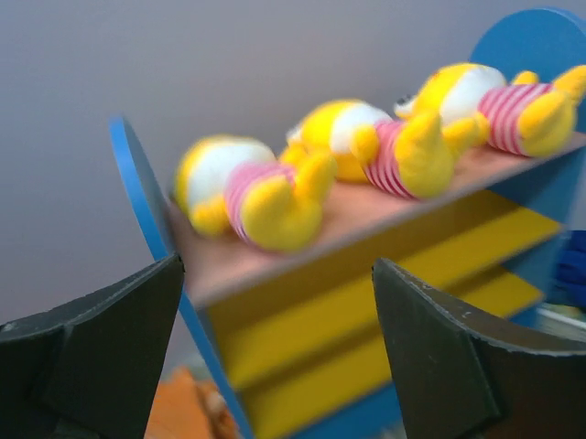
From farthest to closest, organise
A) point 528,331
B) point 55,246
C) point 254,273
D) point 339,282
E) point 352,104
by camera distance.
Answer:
point 55,246
point 339,282
point 352,104
point 254,273
point 528,331

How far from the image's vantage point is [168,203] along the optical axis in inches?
18.38

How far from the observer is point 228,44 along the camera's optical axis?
1.642 feet

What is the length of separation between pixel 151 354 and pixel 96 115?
18.11 inches

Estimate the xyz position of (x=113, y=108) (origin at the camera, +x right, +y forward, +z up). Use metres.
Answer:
(-0.241, 0.481, 0.154)

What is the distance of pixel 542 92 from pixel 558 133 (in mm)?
46

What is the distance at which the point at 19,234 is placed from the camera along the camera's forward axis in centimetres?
51.1

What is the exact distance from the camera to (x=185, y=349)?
2.374 feet

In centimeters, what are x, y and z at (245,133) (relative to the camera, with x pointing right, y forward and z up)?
(-7.2, 55.9, 13.7)

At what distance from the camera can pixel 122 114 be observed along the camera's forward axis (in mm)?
488

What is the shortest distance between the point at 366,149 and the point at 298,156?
0.266 ft

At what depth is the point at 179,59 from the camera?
48.6cm

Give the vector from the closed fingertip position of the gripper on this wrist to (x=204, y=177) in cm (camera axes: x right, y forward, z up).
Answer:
(-7.8, 19.6, 6.0)

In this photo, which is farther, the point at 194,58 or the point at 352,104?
the point at 194,58

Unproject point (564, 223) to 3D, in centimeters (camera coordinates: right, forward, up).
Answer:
(38.2, 49.6, -0.3)

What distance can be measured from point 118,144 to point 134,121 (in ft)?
0.752

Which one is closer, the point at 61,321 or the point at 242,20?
the point at 61,321

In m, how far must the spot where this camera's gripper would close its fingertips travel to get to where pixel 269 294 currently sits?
0.344

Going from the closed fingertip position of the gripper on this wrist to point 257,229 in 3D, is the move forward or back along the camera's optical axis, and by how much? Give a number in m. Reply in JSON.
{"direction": "forward", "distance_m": 0.144}

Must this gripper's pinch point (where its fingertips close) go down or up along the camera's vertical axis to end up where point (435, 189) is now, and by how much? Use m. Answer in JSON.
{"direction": "up", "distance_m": 0.050}

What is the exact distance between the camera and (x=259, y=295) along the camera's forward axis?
483mm

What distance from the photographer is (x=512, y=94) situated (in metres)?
0.390

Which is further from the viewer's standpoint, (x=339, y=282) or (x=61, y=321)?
(x=339, y=282)

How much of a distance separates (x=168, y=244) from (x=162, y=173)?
260 mm

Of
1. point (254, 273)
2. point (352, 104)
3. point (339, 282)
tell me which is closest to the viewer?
point (254, 273)

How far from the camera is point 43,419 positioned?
0.070 metres

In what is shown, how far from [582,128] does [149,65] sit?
552mm
